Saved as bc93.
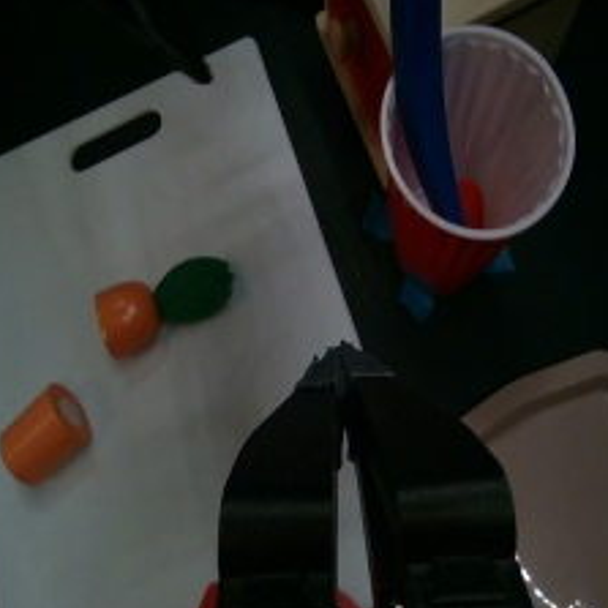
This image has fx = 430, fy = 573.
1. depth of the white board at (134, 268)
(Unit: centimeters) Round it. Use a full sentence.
The depth of the white board at (134, 268) is 34 cm.
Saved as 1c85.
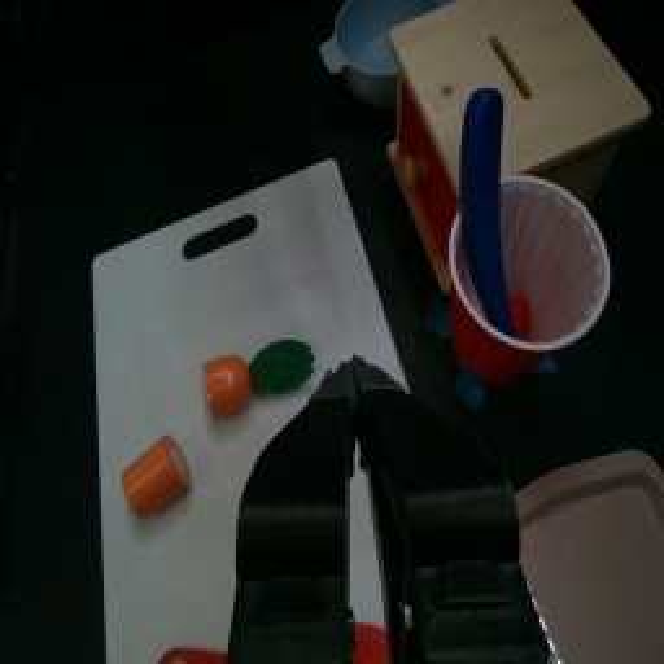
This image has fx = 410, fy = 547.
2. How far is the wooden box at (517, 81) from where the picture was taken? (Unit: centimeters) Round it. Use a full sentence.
The z-distance from the camera to the wooden box at (517, 81) is 32 cm.
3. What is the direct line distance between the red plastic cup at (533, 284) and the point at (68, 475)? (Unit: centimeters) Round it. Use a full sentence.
A straight line from the red plastic cup at (533, 284) to the point at (68, 475) would be 41 cm long.
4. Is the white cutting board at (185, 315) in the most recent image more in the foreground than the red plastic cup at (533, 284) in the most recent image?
No
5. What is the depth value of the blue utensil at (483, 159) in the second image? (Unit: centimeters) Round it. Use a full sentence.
Seen from the camera, the blue utensil at (483, 159) in the second image lies at a depth of 25 cm.
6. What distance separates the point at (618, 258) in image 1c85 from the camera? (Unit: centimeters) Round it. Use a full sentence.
From where the picture was taken, the point at (618, 258) in image 1c85 is about 38 cm away.
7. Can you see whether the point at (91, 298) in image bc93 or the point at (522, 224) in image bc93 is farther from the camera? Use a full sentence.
Depth comparison of the point at (91, 298) in image bc93 and the point at (522, 224) in image bc93: the farther is the point at (91, 298) in image bc93.
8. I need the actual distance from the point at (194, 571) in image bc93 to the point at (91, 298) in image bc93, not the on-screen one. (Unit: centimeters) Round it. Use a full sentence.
Going straight from the point at (194, 571) in image bc93 to the point at (91, 298) in image bc93 covers 17 cm.
